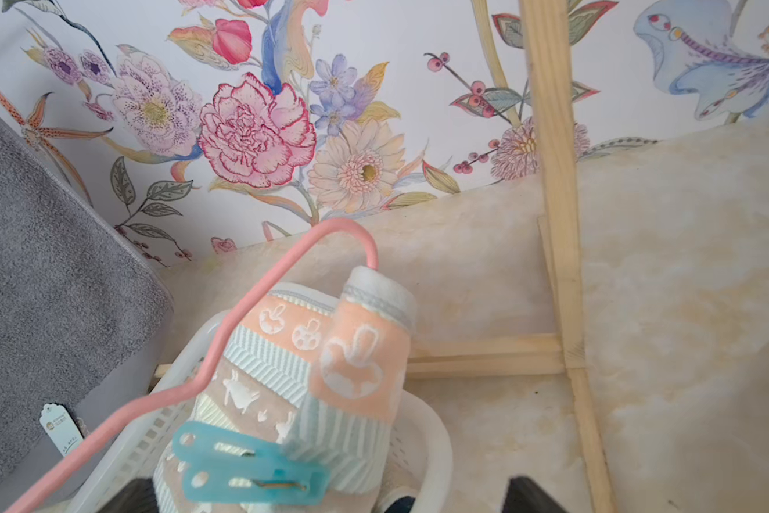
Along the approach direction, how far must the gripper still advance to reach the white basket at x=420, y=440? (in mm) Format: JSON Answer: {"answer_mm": 105}
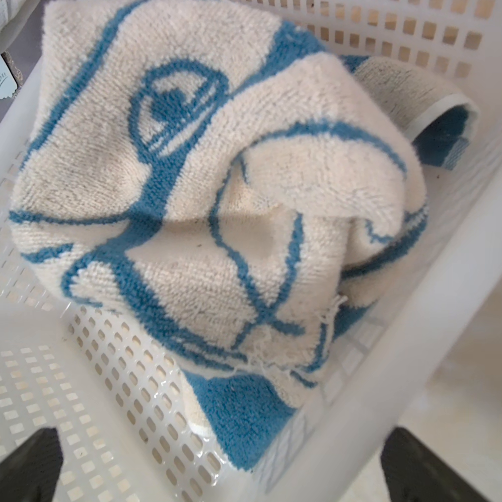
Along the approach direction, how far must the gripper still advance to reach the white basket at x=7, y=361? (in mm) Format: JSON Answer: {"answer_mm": 134}
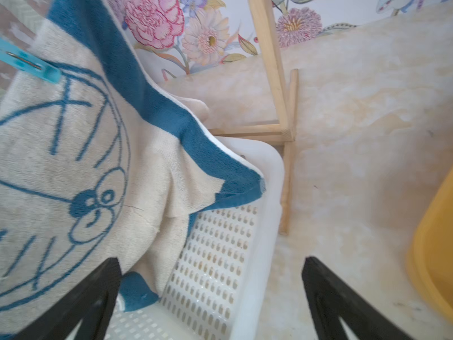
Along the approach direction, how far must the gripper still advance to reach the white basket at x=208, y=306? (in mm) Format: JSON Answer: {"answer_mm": 87}
